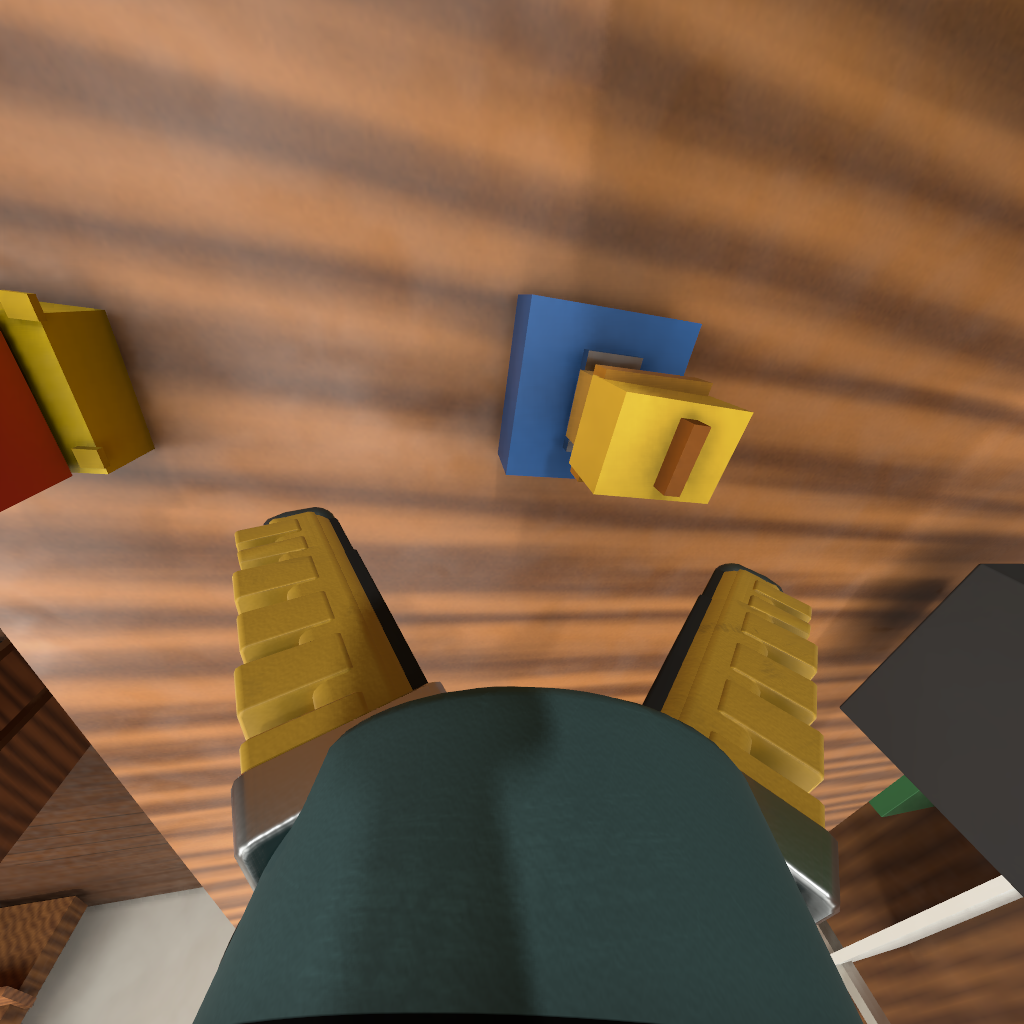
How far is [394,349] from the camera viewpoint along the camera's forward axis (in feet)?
0.572

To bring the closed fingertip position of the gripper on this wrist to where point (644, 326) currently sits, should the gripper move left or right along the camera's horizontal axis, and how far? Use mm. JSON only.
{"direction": "right", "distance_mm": 55}

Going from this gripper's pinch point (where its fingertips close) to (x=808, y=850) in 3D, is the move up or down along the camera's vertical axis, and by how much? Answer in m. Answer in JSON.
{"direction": "down", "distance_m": 0.022}

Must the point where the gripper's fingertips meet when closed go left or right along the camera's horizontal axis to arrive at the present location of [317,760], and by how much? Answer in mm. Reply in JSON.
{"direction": "left", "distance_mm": 29}

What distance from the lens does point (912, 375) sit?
234mm

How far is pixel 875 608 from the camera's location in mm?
369

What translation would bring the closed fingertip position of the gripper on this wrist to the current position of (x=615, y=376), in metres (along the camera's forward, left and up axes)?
(0.007, -0.032, 0.067)

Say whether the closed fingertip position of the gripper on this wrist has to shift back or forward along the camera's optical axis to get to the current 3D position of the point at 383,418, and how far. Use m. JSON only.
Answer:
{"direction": "forward", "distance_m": 0.073}

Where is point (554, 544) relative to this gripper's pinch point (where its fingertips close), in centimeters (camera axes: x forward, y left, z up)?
(13.6, -2.6, -0.2)

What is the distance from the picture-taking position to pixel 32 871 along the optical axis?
1989 mm

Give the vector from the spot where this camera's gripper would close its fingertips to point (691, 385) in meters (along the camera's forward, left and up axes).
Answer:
(0.014, -0.061, 0.066)

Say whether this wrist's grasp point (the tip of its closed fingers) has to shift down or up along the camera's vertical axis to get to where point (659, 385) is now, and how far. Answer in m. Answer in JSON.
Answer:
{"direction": "up", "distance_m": 0.065}

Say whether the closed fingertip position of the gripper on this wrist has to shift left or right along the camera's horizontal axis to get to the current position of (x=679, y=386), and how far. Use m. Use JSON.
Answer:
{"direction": "right", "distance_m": 0.056}

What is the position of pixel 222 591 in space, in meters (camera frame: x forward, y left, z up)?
(0.225, 0.180, -0.049)

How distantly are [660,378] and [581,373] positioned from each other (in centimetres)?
4.0

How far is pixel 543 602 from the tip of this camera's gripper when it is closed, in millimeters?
172

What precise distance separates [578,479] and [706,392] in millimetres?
56

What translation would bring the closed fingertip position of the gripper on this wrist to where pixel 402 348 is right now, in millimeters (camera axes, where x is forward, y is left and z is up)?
(58, 57, 99)

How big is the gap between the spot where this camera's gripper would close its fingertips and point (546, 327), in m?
0.106
